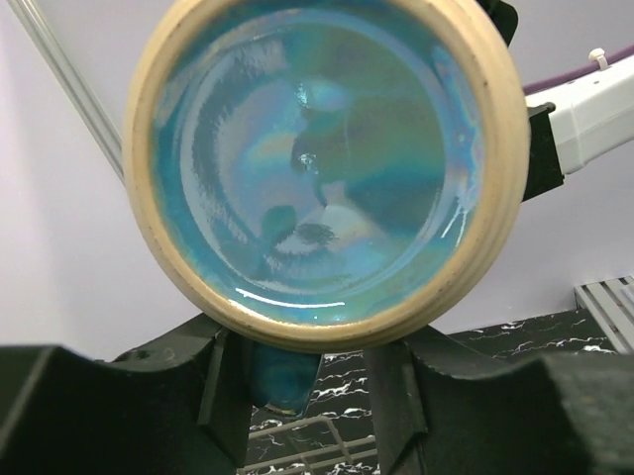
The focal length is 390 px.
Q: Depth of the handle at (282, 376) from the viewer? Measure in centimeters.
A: Estimated at 9.7 cm.
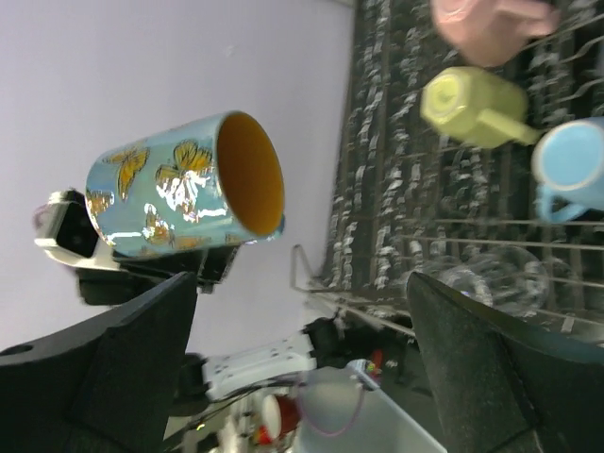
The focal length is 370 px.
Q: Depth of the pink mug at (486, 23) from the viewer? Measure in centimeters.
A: Estimated at 40.6 cm.
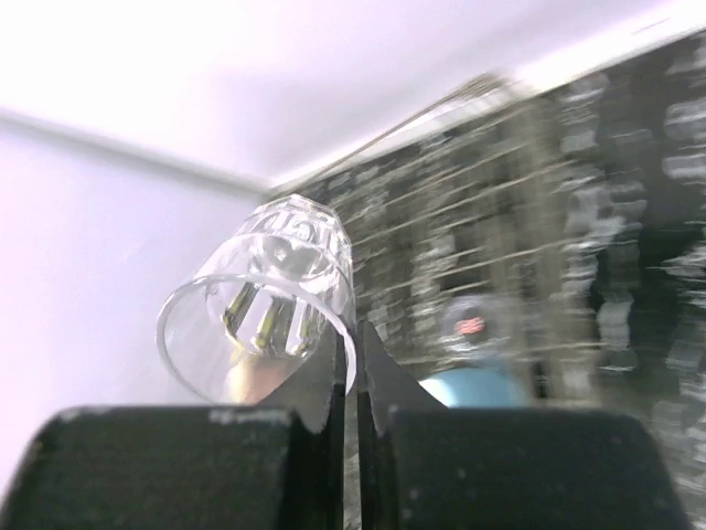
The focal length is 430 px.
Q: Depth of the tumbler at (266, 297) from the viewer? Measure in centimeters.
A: Estimated at 16.5 cm.
